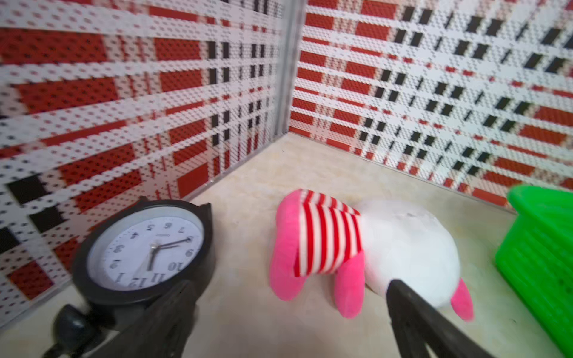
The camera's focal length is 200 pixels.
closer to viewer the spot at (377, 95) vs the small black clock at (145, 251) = the small black clock at (145, 251)
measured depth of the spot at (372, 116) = 489 mm
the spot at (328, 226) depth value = 185 mm
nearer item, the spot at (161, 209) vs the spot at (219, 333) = the spot at (219, 333)
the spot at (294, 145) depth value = 481 mm
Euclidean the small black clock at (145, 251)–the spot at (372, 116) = 494 mm
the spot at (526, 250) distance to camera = 231 mm
